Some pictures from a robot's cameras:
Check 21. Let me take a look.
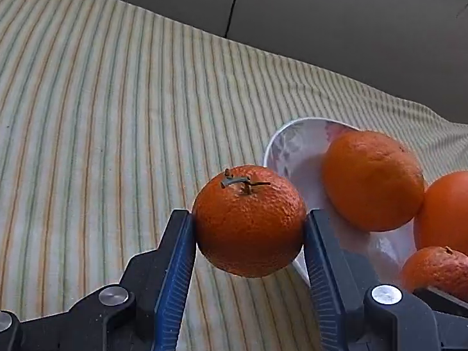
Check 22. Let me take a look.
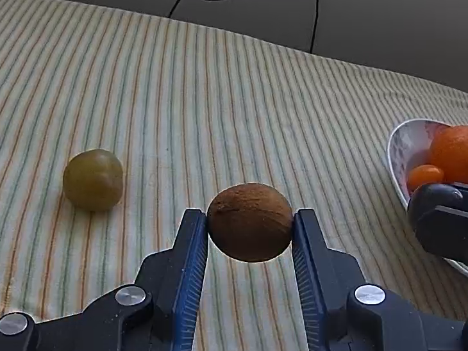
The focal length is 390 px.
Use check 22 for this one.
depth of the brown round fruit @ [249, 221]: 111 mm
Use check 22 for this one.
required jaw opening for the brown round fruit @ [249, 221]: 25 mm
